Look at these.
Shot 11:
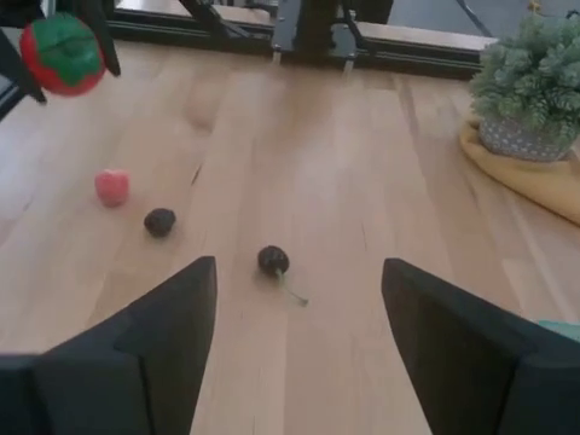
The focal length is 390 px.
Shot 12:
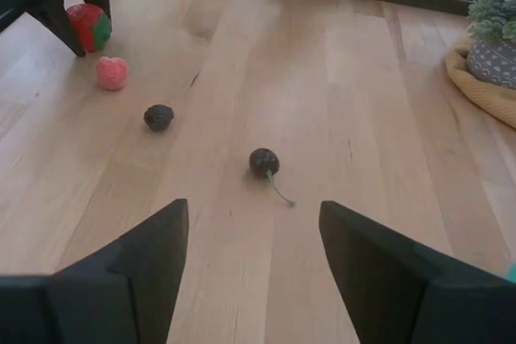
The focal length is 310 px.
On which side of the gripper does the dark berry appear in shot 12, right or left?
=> left
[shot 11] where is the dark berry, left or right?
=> left
